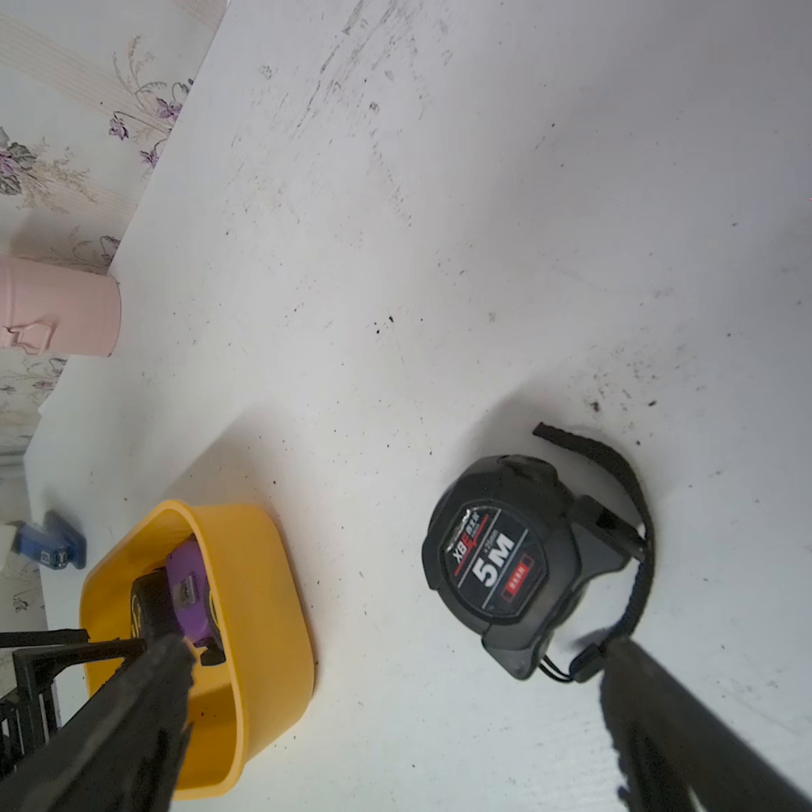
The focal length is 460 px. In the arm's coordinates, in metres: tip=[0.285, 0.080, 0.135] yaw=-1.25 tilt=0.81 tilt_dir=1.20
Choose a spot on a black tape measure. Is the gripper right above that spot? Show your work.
Black tape measure: at (520, 540)
Going straight down, the gripper lands at: (549, 558)
Offset right in the picture ≈ -0.010 m
Offset up in the picture ≈ 0.004 m
Picture right, in the arm's axes = (cos(yaw), sin(yaw)) = (cos(-1.25), sin(-1.25)) = (0.315, -0.949)
Picture up, in the arm's axes = (-sin(yaw), cos(yaw)) = (0.949, 0.315)
Move = offset right × picture right + offset up × picture up = -0.010 × (0.315, -0.949) + 0.004 × (0.949, 0.315) = (0.001, 0.011) m
New position = tip + move = (0.285, 0.080) + (0.001, 0.011) = (0.286, 0.091) m
Length of the move = √(0.001² + 0.011²) = 0.011 m
Lined up (within 0.02 m)? 0.011 < 0.02, so yes
